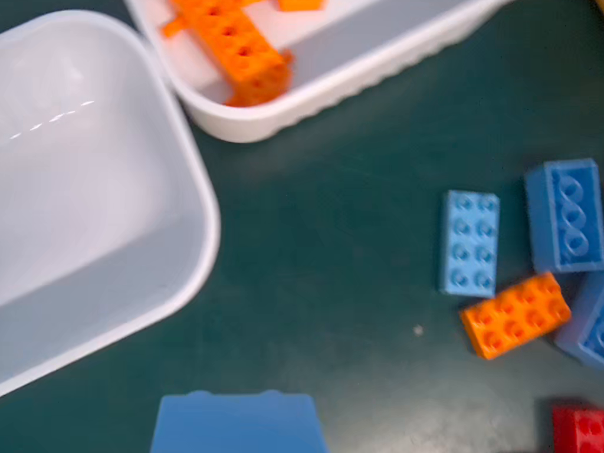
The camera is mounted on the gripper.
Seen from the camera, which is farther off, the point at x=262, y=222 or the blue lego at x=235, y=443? The point at x=262, y=222.
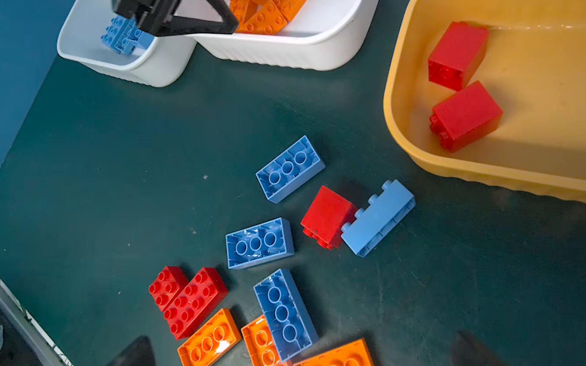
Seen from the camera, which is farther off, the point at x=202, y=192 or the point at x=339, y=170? The point at x=202, y=192.
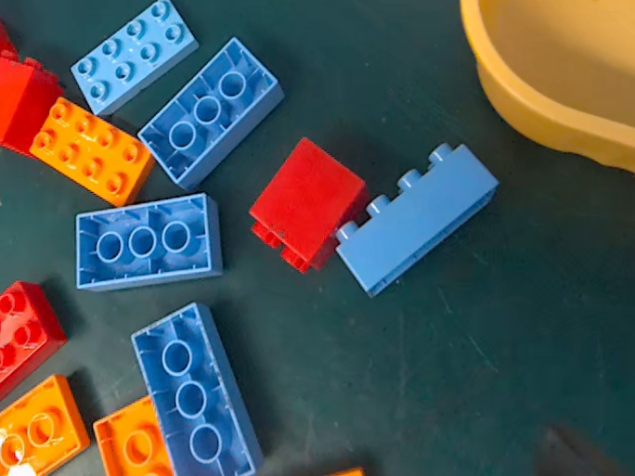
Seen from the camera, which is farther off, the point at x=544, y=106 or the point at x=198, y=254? The point at x=198, y=254.
